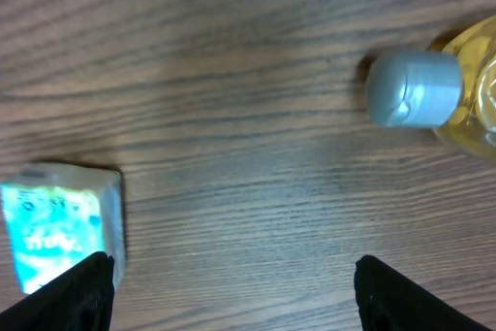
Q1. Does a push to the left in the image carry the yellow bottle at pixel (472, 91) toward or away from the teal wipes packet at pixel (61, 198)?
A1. toward

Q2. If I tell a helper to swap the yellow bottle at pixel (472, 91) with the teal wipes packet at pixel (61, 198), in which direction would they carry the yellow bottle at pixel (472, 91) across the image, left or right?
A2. left

